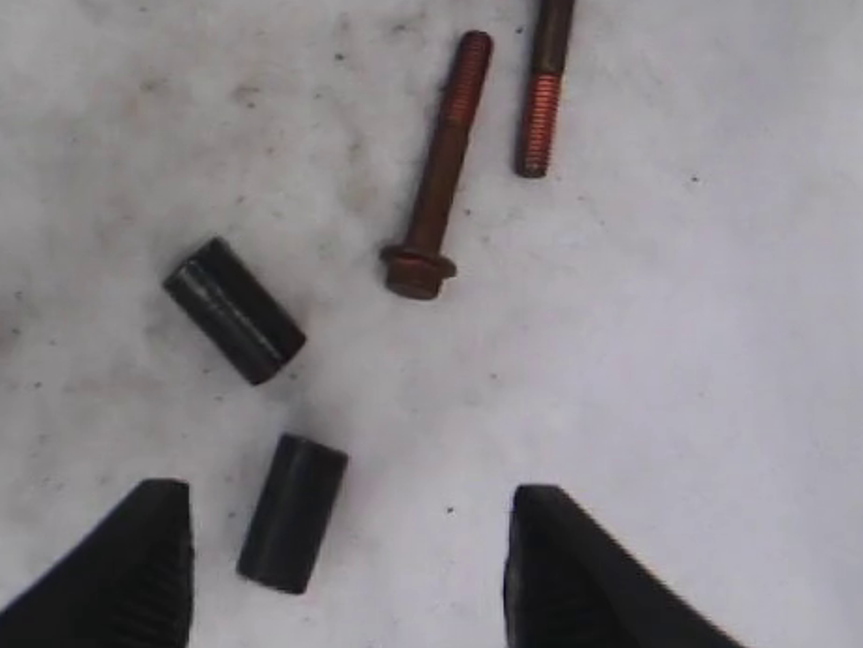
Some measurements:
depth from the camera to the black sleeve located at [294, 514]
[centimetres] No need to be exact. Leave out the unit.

21

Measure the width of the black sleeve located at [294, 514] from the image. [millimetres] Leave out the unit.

17

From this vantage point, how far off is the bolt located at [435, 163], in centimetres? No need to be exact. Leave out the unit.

24

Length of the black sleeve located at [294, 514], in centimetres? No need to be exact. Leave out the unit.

3

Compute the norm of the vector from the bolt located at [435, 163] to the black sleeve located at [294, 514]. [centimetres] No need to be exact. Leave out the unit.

9

